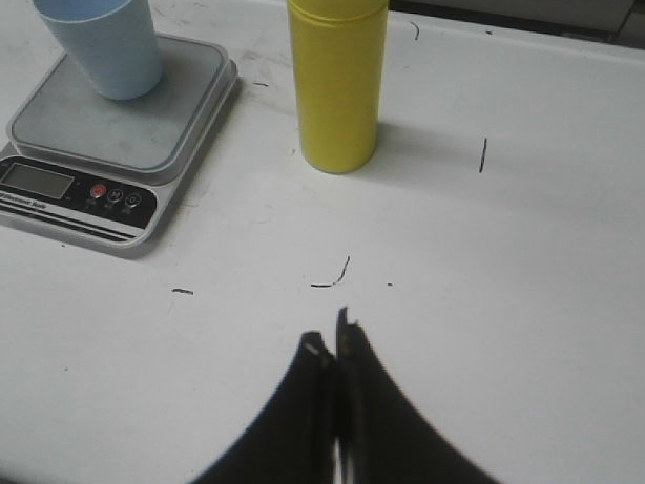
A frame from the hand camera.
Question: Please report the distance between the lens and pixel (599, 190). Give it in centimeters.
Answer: about 41.1 cm

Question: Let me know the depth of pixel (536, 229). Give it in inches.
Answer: about 15.5 in

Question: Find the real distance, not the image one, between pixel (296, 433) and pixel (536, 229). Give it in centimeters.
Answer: about 36.2 cm

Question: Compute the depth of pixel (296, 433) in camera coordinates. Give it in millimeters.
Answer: about 75 mm

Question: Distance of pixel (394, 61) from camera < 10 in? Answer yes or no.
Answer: no

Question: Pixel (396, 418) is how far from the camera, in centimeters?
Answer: about 7.8 cm

